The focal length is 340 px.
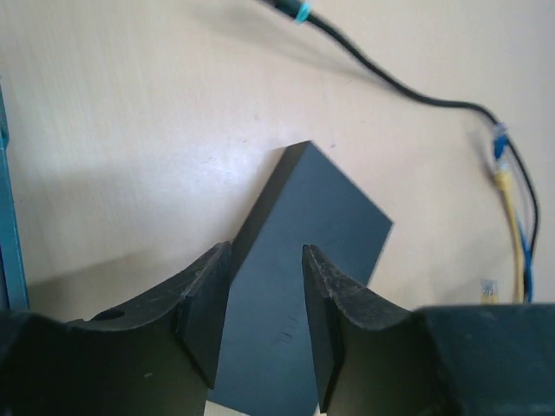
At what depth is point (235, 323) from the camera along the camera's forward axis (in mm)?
184

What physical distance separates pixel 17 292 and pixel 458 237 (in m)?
0.367

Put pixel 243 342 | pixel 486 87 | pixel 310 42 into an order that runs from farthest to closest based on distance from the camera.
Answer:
pixel 486 87 → pixel 310 42 → pixel 243 342

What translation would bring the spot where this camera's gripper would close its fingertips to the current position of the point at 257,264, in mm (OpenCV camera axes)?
(-7, 13, 42)

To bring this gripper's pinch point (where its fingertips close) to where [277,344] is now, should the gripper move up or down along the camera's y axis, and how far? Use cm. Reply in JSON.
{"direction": "down", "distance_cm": 6.1}

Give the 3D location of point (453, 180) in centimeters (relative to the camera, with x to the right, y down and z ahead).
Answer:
(17.9, -3.3, 34.9)

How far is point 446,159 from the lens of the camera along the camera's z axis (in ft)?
1.122

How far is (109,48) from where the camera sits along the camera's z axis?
0.553ft

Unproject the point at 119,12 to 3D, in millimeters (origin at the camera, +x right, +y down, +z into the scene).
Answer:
(-82, -102, 171)

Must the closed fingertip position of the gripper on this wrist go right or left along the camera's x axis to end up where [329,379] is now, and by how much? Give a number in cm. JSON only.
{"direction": "right", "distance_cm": 1.7}

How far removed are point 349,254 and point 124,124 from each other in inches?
6.25

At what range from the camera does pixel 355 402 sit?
64 millimetres

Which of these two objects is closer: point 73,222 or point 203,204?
point 73,222

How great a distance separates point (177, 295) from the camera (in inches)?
3.44

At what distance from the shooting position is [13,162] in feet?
0.483

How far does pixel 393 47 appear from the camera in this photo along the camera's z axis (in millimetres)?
295

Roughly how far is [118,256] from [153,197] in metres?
0.035

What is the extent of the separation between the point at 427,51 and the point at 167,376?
359mm

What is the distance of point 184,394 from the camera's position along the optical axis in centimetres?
7.8

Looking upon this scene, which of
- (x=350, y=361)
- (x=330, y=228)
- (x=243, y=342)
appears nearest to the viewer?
(x=350, y=361)

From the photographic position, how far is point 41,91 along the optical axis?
15.3cm

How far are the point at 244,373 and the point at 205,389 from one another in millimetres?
94

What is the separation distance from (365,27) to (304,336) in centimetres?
24.4

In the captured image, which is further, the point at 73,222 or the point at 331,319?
the point at 73,222

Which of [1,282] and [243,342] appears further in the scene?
[243,342]

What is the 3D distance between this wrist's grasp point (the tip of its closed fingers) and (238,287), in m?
0.046

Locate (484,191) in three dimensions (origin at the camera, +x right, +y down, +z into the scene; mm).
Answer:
(235, -25, 388)
